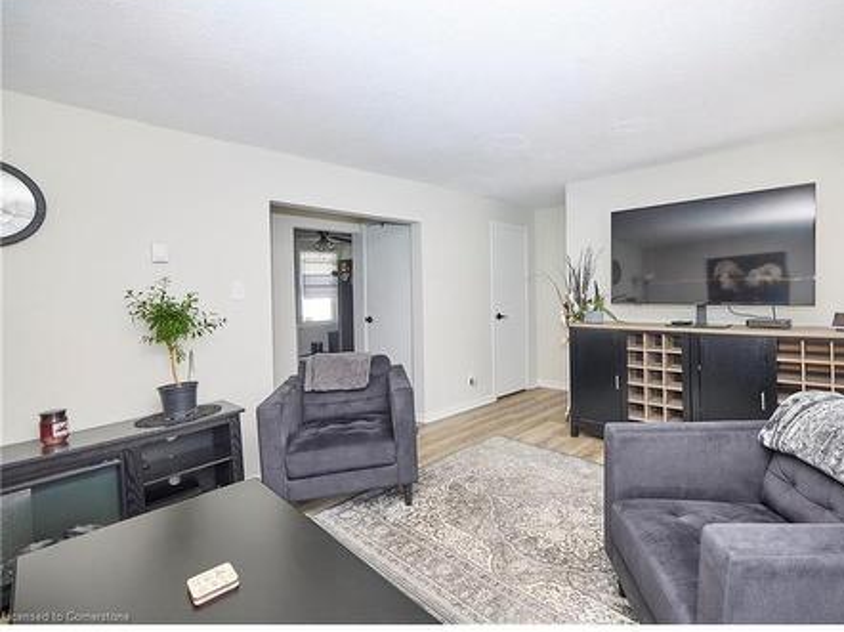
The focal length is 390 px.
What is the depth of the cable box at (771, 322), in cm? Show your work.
Opposite edges: (745, 322), (792, 323)
Actual size parallel to the image plane ≈ 32.0 cm
Size in pixels = √((792 − 745)² + (323 − 322)²) = 47 px
Depth = focal length × actual size ÷ size in pixels = 390 × 32.0 ÷ 47 = 265.5 cm
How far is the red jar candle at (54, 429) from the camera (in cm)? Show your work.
Opposite edges: (54, 409), (54, 445)
Actual size parallel to the image plane ≈ 16.6 cm
Size in pixels = 445 − 409 = 36 px
Depth = focal length × actual size ÷ size in pixels = 390 × 16.6 ÷ 36 = 179.8 cm
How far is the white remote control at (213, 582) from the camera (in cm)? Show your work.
Opposite edges: (188, 595), (237, 573)
Actual size parallel to the image plane ≈ 14.3 cm
Size in pixels = √((237 − 188)² + (595 − 573)²) = 54 px
Depth = focal length × actual size ÷ size in pixels = 390 × 14.3 ÷ 54 = 103.3 cm
